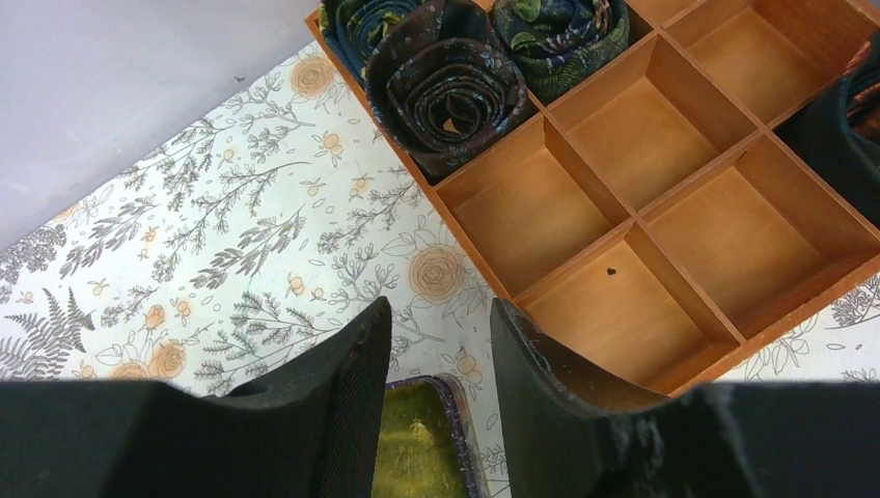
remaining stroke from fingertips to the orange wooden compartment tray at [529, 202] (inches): 5.6
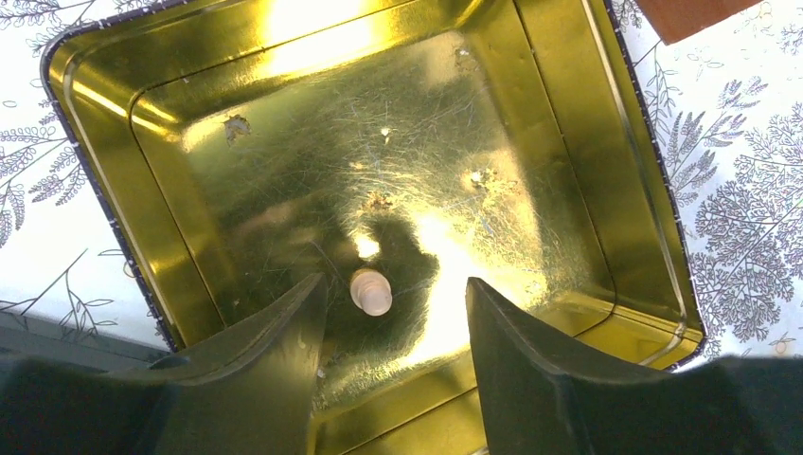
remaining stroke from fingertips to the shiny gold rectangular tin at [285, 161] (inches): 1.9
